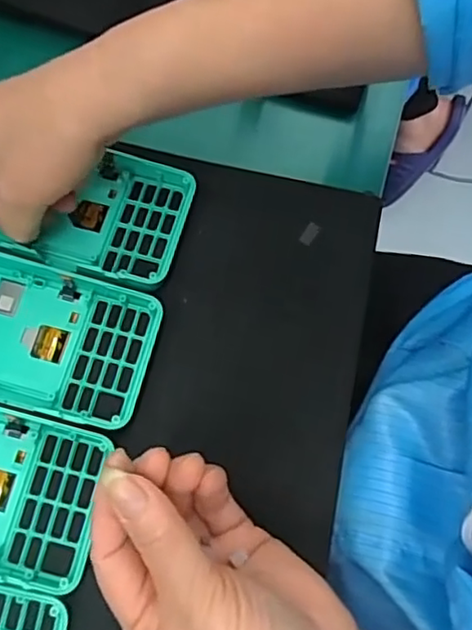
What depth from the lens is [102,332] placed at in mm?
338

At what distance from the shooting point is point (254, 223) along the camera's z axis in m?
0.36

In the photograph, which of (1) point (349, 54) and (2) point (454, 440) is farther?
(2) point (454, 440)

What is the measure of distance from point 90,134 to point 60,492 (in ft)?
0.58

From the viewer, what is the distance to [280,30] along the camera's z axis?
24.8 centimetres

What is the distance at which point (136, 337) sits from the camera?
33.8cm

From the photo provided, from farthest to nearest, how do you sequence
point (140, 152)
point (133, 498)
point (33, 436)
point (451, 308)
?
point (451, 308) > point (140, 152) > point (33, 436) > point (133, 498)

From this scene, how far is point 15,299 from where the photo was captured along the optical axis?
13.36 inches

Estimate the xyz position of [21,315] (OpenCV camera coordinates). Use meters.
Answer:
(-0.120, 0.000, 0.336)

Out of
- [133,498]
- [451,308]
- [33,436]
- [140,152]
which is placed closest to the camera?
[133,498]

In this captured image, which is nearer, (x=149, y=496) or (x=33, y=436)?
(x=149, y=496)

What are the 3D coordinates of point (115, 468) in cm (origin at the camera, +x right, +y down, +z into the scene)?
(-4.8, 6.0, 24.6)

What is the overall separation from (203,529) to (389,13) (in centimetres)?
23.0

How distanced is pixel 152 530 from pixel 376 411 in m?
0.15

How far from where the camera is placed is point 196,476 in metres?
0.26

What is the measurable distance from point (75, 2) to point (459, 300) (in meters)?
0.33

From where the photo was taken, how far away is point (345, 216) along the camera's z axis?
1.194 ft

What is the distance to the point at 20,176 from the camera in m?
0.28

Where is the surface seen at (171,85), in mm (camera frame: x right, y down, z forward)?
(-28, -99, 257)

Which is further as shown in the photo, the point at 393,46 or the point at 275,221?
the point at 275,221

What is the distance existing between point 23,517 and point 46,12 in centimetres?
31.6

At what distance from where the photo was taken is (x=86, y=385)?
1.078ft

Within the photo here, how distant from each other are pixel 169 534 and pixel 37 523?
0.333 feet
